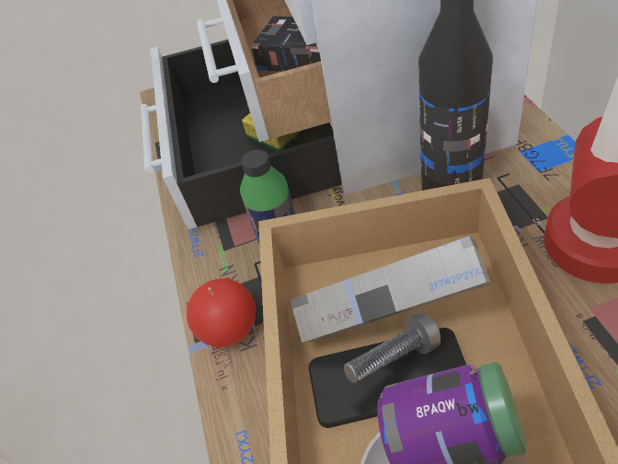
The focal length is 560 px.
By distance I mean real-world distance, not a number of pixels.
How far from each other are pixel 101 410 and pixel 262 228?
3.828 ft

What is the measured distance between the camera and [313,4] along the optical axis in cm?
54.4

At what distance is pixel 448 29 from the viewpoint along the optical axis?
1.759 ft

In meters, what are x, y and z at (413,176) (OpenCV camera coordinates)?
(0.139, -0.074, 0.737)

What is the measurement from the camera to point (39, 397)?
5.266ft

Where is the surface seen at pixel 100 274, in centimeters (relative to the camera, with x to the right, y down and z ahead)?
(-68.7, 14.1, 188.0)

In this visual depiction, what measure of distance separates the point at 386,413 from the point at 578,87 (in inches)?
39.97

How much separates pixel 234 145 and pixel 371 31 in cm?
31.4

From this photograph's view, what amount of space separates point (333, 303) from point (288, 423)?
0.123m

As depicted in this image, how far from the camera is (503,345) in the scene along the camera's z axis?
551mm

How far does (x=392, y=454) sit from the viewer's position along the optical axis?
0.395m

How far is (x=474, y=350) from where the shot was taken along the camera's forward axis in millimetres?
554

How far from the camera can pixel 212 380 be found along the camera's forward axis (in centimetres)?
58.6

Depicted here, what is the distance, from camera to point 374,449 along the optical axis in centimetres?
48.5

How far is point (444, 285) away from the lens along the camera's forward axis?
508 mm

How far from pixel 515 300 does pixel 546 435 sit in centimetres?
12.9

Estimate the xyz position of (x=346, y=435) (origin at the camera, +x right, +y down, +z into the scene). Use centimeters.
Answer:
(3.5, 19.0, 51.9)
